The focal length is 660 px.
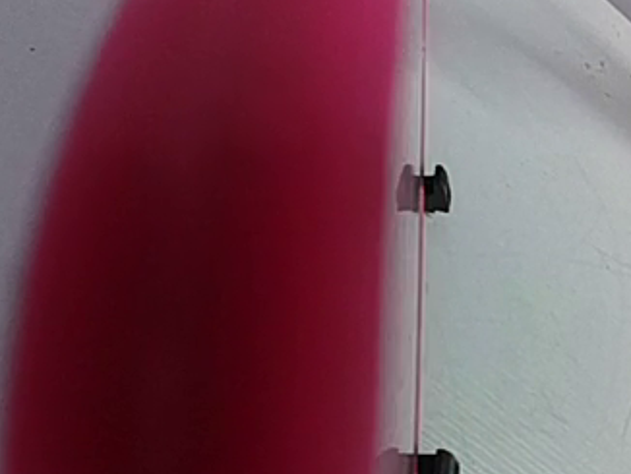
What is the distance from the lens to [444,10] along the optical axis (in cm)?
49.9

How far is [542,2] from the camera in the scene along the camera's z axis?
0.574 m

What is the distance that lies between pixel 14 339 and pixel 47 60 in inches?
6.30

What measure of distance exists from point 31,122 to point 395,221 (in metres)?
0.206

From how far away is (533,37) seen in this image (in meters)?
0.534

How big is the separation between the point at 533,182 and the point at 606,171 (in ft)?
0.300

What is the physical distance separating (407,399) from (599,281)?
7.12 inches

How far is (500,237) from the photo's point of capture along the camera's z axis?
39.6 cm

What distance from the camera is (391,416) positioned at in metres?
0.309

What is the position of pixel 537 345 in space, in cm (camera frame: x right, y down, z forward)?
(12.8, 6.2, 36.4)

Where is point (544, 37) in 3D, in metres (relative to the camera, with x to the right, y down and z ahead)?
(0.198, -0.180, 0.541)

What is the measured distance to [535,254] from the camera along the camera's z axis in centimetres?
40.1

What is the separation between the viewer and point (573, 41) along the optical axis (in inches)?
22.11

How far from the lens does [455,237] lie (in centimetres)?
38.2

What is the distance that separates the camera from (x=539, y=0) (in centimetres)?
57.4

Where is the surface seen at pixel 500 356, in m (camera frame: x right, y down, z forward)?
(0.102, 0.066, 0.350)
